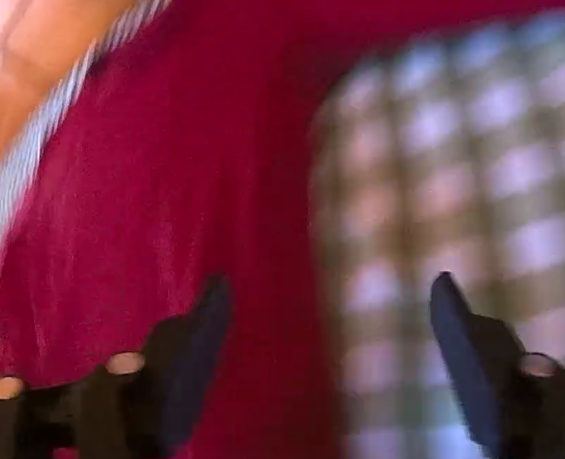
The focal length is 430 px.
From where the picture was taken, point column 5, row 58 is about 0.594 m away.
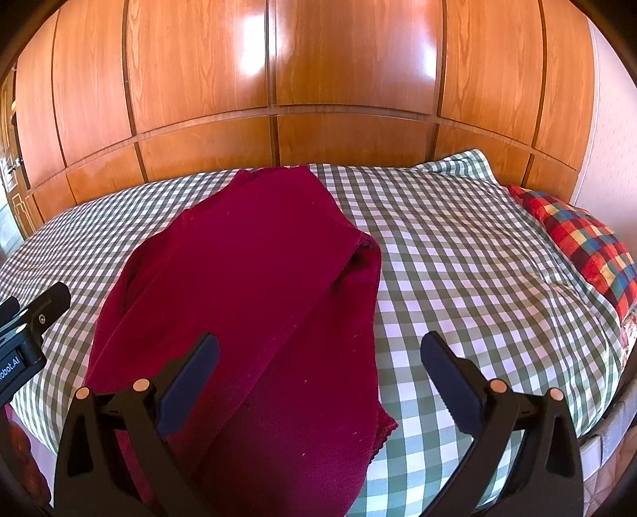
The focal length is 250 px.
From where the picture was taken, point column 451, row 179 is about 0.502 m away.
